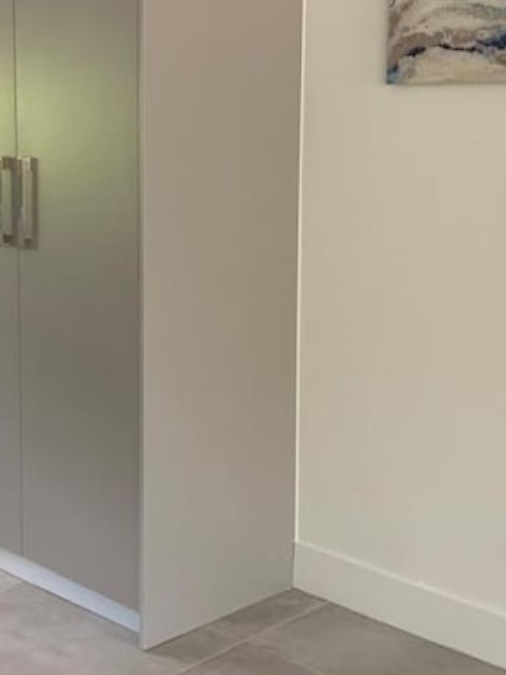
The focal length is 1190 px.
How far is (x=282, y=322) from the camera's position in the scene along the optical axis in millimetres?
3339

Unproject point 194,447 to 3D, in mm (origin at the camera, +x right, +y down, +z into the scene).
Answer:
(-155, 289, 3142)

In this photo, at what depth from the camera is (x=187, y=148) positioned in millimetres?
2967

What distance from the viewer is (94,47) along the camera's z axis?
2.93 meters

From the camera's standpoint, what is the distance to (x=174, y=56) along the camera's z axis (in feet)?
9.47

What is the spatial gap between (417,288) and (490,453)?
451 millimetres

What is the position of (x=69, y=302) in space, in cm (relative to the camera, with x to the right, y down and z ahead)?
(-49, -9, 313)

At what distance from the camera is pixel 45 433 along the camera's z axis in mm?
3276

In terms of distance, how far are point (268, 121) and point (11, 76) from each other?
712 millimetres

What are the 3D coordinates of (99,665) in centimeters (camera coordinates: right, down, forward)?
(-39, 82, 302)

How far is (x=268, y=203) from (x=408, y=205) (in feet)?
1.25

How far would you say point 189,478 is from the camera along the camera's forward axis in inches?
124

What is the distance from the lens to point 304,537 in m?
3.50

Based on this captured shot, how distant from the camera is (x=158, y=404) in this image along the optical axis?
302cm

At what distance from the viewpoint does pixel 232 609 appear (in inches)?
132

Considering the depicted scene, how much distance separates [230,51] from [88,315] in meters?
0.77

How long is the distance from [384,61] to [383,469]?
3.56 ft

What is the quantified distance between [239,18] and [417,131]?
54 centimetres
